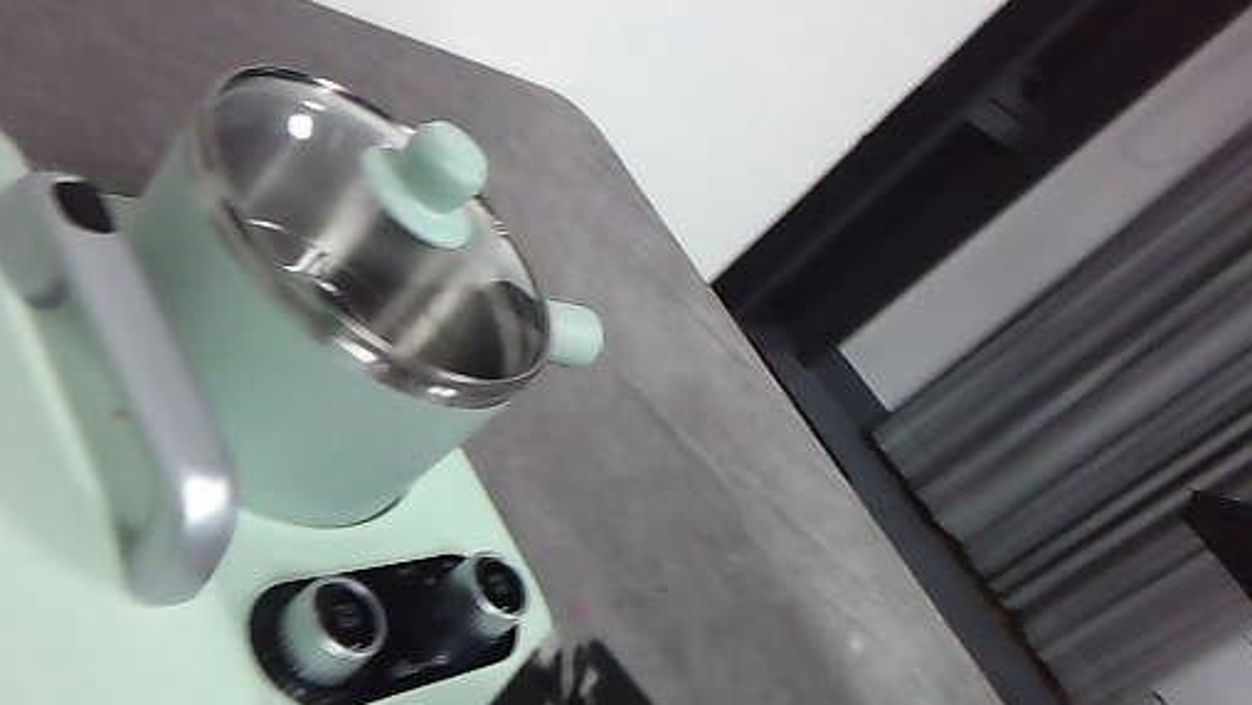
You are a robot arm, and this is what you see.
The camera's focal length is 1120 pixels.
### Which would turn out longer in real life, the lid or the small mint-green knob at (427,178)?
lid

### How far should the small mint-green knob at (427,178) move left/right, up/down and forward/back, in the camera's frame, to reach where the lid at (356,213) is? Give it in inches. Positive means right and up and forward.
[-1.0, -0.5, 0.0]

